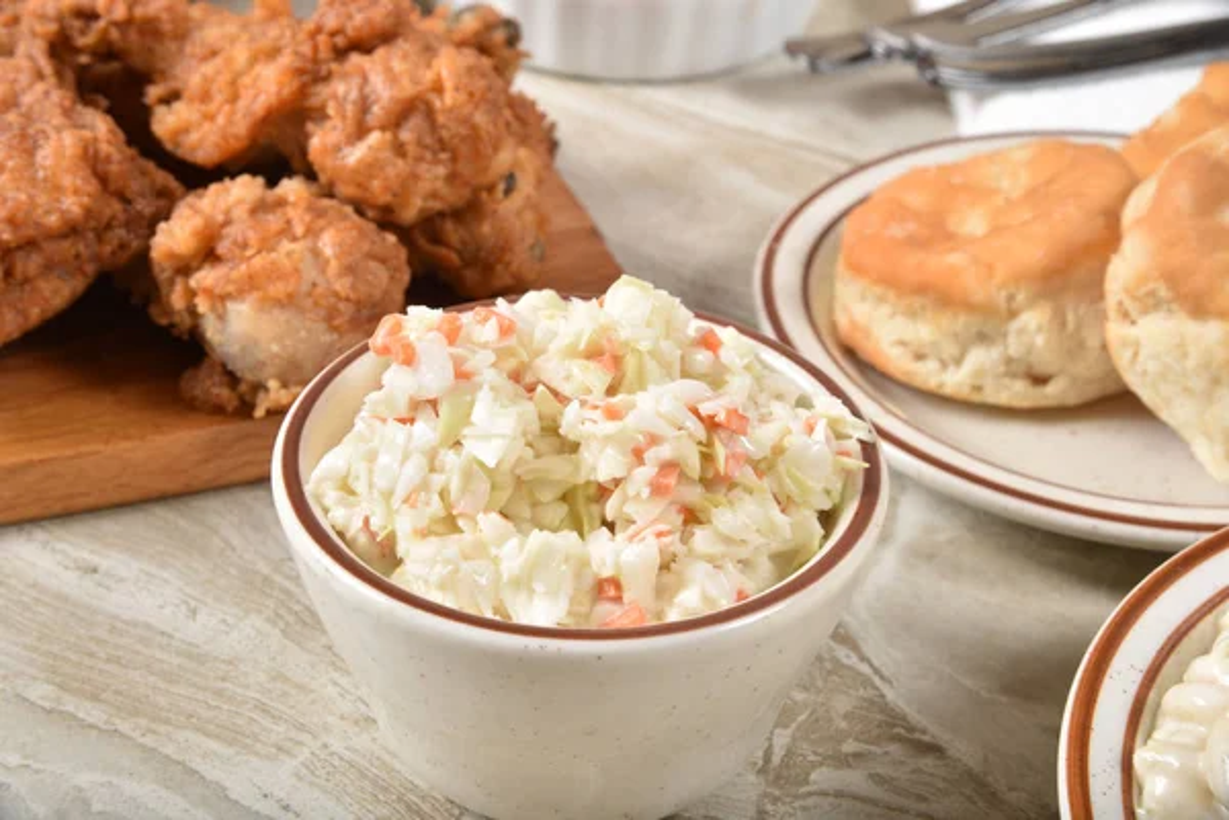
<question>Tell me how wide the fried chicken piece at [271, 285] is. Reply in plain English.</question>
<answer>The real-world width of the fried chicken piece at [271, 285] is close to 51 millimetres.</answer>
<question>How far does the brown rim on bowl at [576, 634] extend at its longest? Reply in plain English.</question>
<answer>The estimated length of the brown rim on bowl at [576, 634] is 91 millimetres.</answer>
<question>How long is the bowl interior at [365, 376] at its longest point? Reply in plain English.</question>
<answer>Measured end to end, the bowl interior at [365, 376] is approximately 101 millimetres.</answer>
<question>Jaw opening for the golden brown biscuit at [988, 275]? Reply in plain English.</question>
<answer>For the golden brown biscuit at [988, 275], the width is 70 millimetres.</answer>
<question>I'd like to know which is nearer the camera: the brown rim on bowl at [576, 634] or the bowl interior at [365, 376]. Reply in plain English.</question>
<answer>Between the bowl interior at [365, 376] and the brown rim on bowl at [576, 634], the nearer to the camera turns out to be the brown rim on bowl.</answer>
